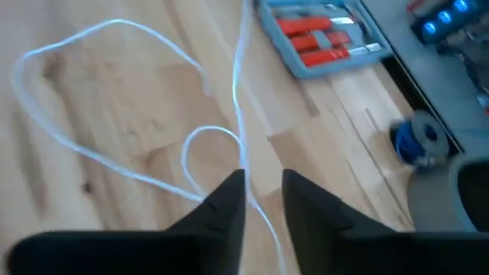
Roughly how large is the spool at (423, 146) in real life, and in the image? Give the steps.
Actual size: about 6.4 cm
Opposite edges: (406, 120), (434, 163)
Size in the image = sqrt((434 - 406)^2 + (163 - 120)^2) = 51 px
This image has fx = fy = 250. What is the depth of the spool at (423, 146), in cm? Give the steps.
Depth = focal length * actual size / size in the image = 250 * 6.4 / 51 = 31.4 cm
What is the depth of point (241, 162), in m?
0.227
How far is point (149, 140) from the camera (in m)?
0.207
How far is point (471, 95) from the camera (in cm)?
209.7
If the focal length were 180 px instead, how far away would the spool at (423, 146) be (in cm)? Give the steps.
Depth = focal length * actual size / size in the image = 180 * 6.4 / 51 = 22.6 cm
